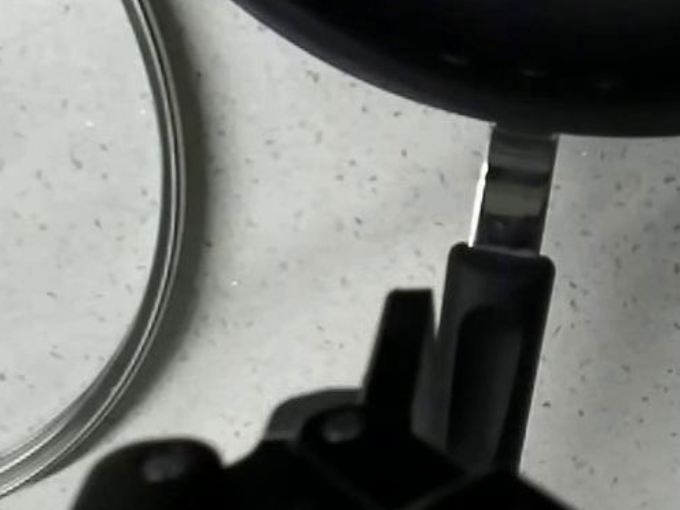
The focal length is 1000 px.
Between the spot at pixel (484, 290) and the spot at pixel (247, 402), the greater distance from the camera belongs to the spot at pixel (247, 402).
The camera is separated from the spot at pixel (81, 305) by 13.7 inches.
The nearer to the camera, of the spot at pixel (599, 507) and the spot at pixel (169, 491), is the spot at pixel (169, 491).
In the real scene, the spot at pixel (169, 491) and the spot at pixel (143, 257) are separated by 9.3 inches, point to point.
